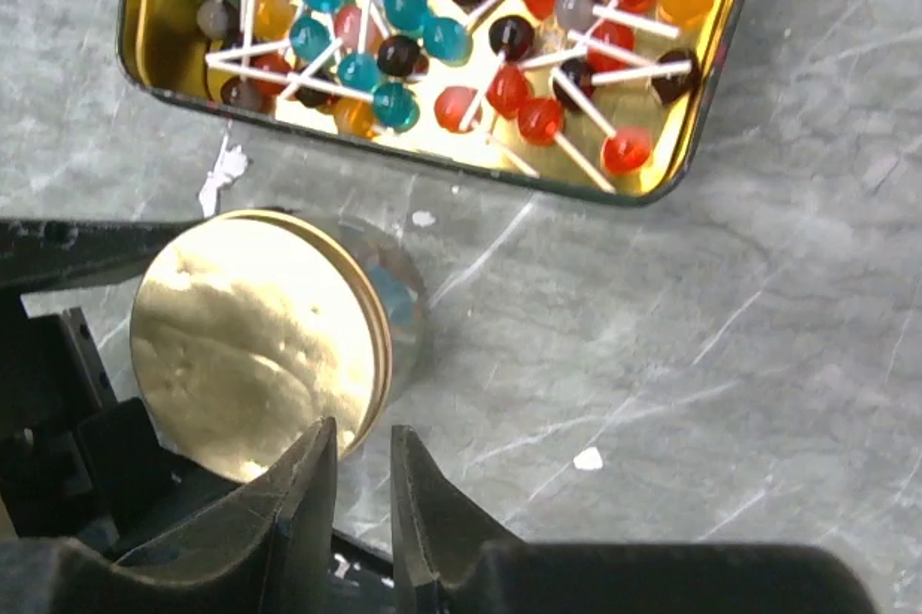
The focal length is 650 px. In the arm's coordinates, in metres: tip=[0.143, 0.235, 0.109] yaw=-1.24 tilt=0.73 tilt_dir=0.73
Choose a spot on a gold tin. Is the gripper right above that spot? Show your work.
Gold tin: at (279, 306)
Where the gripper would land: (458, 352)
Offset right in the image ≈ -0.037 m
Offset up in the image ≈ 0.024 m
Image right, in the arm's axes = (cos(yaw), sin(yaw)) = (cos(-1.24), sin(-1.24)) = (0.325, -0.946)
Image up, in the arm's axes = (-sin(yaw), cos(yaw)) = (0.946, 0.325)
Move = offset right · image right + offset up · image up = -0.037 · (0.325, -0.946) + 0.024 · (0.946, 0.325) = (0.011, 0.043) m
Target = tip + move = (0.143, 0.235) + (0.011, 0.043) = (0.154, 0.278) m
Length of the move = √(0.011² + 0.043²) = 0.044 m
Lined up (within 0.02 m)? 0.044 ≥ 0.02, so no
